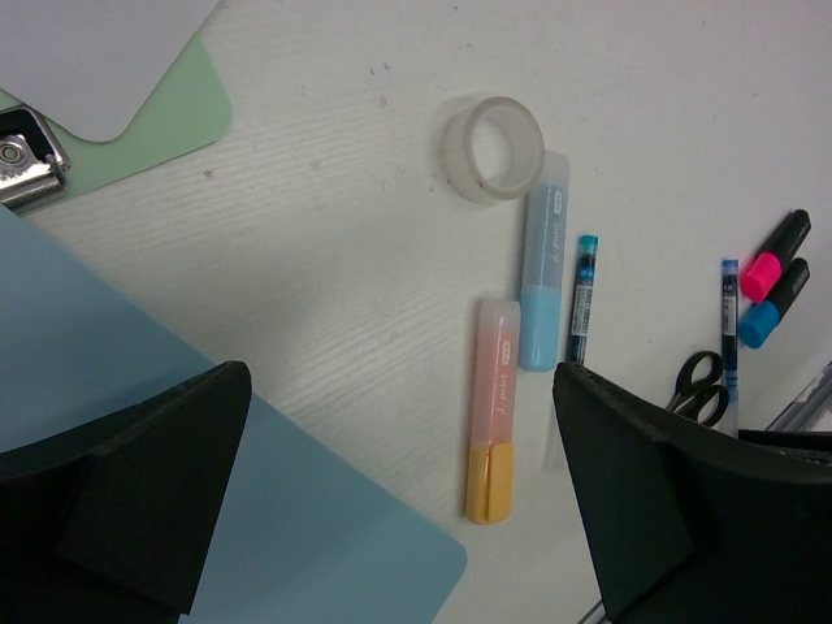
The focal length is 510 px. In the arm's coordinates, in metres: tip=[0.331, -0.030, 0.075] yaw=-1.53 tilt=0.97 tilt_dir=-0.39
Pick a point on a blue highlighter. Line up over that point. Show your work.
Blue highlighter: pixel (547, 200)
Going straight down, the gripper lands at: (309, 350)
Offset right in the picture: about 0.126 m
Offset up in the picture: about 0.074 m
Picture right, in the arm's axes = (cos(yaw), sin(yaw)) = (cos(-1.53), sin(-1.53)) = (0.041, -0.999)
Picture up, in the arm's axes = (-sin(yaw), cos(yaw)) = (0.999, 0.041)
Move = offset right * picture right + offset up * picture up = 0.126 * (0.041, -0.999) + 0.074 * (0.999, 0.041) = (0.079, -0.123) m
Target = tip + move = (0.331, -0.030) + (0.079, -0.123) = (0.410, -0.153) m
Distance to move = sqrt(0.079^2 + (-0.123)^2) = 0.146 m
Lined up to begin with (within 0.02 m)? 0.146 >= 0.02, so no
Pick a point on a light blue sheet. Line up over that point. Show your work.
Light blue sheet: pixel (313, 546)
Going straight down, the gripper lands at: (309, 350)
Offset right in the picture: about -0.001 m
Offset up in the picture: about -0.084 m
Picture right, in the arm's axes = (cos(yaw), sin(yaw)) = (cos(-1.53), sin(-1.53)) = (0.041, -0.999)
Picture up, in the arm's axes = (-sin(yaw), cos(yaw)) = (0.999, 0.041)
Move = offset right * picture right + offset up * picture up = -0.001 * (0.041, -0.999) + (-0.084) * (0.999, 0.041) = (-0.084, -0.002) m
Target = tip + move = (0.331, -0.030) + (-0.084, -0.002) = (0.247, -0.032) m
Distance to move = sqrt((-0.084)^2 + (-0.002)^2) = 0.084 m
Lined up to begin with (within 0.02 m)? 0.084 >= 0.02, so no
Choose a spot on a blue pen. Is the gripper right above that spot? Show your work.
Blue pen: pixel (729, 265)
Going straight down, the gripper lands at: (309, 350)
Offset right in the picture: about 0.333 m
Offset up in the picture: about 0.046 m
Picture right, in the arm's axes = (cos(yaw), sin(yaw)) = (cos(-1.53), sin(-1.53)) = (0.041, -0.999)
Picture up, in the arm's axes = (-sin(yaw), cos(yaw)) = (0.999, 0.041)
Move = offset right * picture right + offset up * picture up = 0.333 * (0.041, -0.999) + 0.046 * (0.999, 0.041) = (0.060, -0.331) m
Target = tip + move = (0.331, -0.030) + (0.060, -0.331) = (0.391, -0.361) m
Distance to move = sqrt(0.060^2 + (-0.331)^2) = 0.336 m
Lined up (within 0.02 m)? 0.336 >= 0.02, so no
